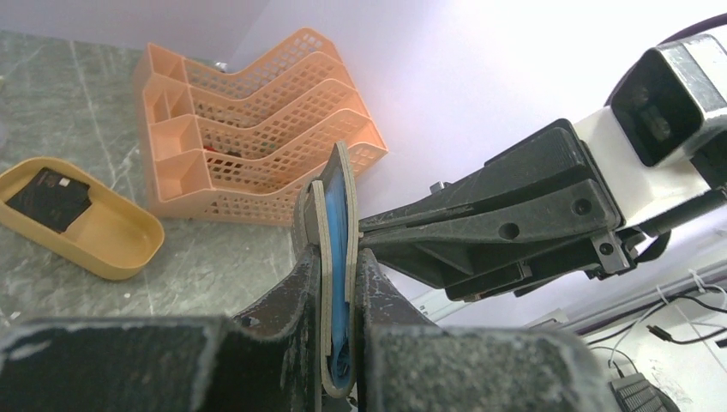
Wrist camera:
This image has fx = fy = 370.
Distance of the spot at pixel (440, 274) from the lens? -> 21.3 centimetres
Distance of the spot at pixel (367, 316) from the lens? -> 8.0 centimetres
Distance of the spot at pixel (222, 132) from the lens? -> 71.7 centimetres
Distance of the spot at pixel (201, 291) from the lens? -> 57.5 centimetres
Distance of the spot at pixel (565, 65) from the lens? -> 65.3 centimetres
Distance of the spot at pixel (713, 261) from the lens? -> 64.0 centimetres
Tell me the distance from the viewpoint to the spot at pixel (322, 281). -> 11.2 centimetres
